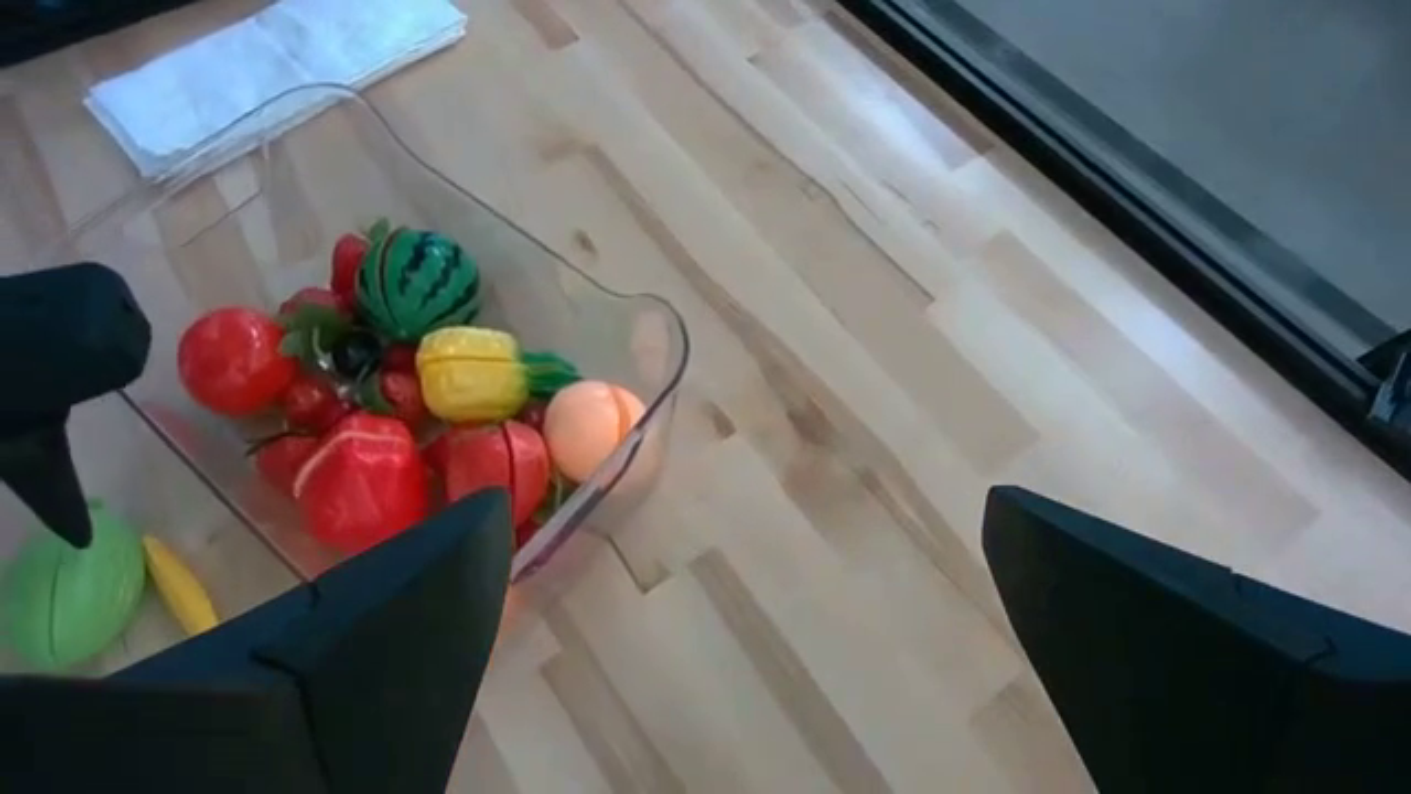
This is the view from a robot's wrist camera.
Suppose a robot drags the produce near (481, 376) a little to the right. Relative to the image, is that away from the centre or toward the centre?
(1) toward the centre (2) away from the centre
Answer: 1
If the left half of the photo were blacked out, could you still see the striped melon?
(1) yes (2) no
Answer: 2
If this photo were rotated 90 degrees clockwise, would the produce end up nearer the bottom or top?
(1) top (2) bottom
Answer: 1
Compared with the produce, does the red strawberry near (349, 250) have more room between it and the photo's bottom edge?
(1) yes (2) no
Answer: 1
